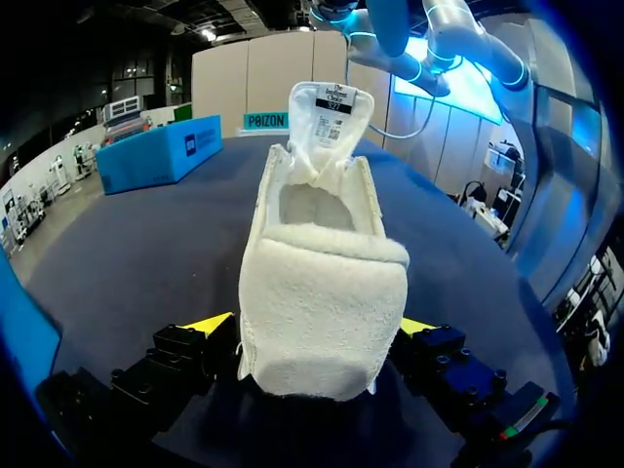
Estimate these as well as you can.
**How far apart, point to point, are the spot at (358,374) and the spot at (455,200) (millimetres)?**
2764 millimetres

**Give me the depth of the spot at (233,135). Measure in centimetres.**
221.0 centimetres

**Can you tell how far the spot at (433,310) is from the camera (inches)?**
6.4 inches

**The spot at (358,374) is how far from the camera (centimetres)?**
6.1 centimetres

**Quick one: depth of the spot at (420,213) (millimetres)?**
324 millimetres

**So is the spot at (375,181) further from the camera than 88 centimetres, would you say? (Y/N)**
N

